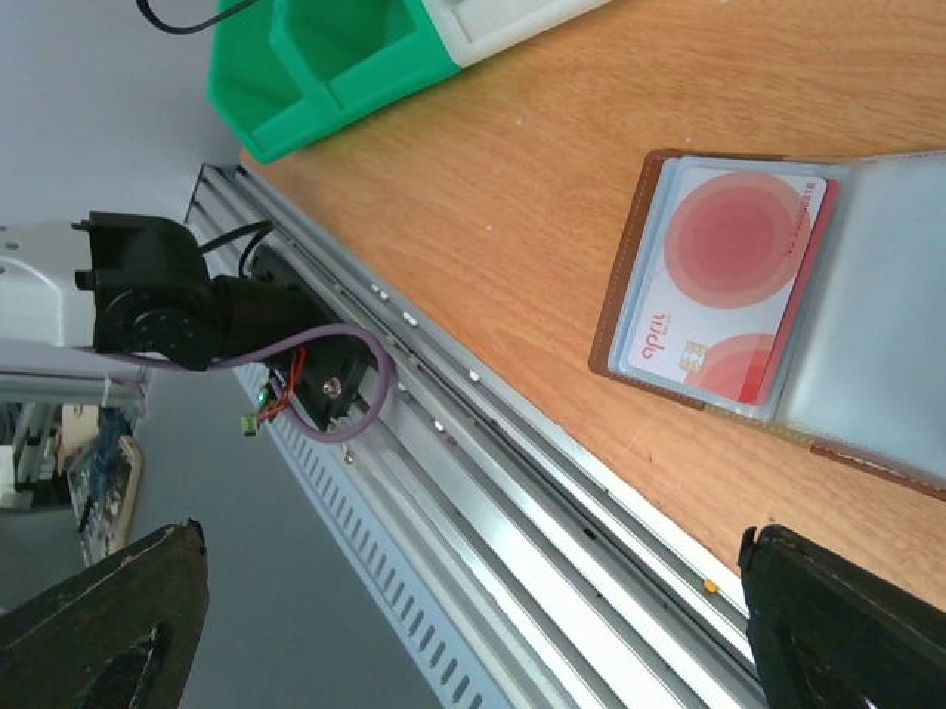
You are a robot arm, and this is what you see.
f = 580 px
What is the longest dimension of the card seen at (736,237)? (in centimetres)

8.9 centimetres

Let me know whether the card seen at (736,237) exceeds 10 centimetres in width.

no

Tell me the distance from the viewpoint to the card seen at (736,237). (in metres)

0.222 metres

